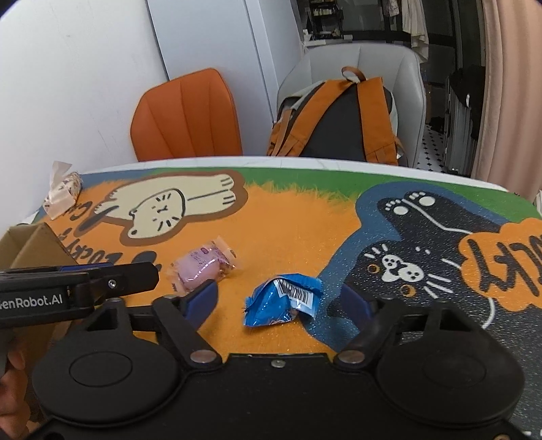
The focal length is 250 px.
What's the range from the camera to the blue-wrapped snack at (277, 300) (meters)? Approx. 0.165 meters
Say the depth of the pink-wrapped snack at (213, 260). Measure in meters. Approx. 0.210 meters
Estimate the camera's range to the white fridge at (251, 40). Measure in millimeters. Approx. 773 millimeters
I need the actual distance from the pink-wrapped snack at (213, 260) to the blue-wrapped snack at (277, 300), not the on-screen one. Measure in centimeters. Approx. 7.3 centimeters
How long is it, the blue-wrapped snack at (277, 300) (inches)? Approx. 2.1 inches
